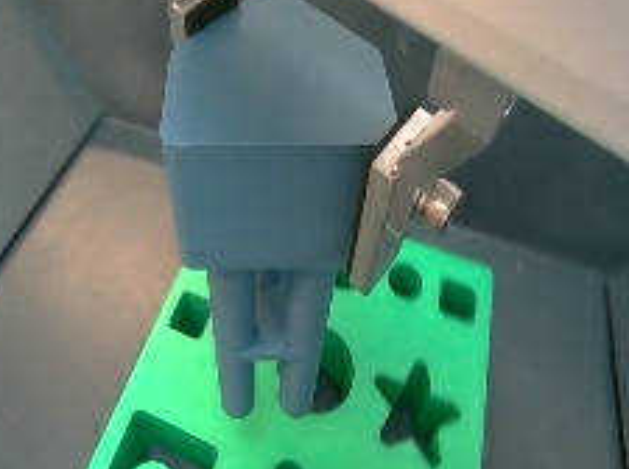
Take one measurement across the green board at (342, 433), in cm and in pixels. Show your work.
Physical span: about 24.0 cm
Edge pixels: (112, 419), (483, 442)
Span in the image = sqrt((483 - 112)^2 + (442 - 419)^2) = 372 px
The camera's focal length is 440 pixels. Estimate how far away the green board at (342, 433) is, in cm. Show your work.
Depth = focal length * physical span / span in the image = 440 * 24.0 / 372 = 28.4 cm
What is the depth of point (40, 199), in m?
0.454
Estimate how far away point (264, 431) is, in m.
0.282
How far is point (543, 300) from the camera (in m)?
0.383
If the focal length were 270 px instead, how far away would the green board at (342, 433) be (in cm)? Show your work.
Depth = focal length * physical span / span in the image = 270 * 24.0 / 372 = 17.4 cm
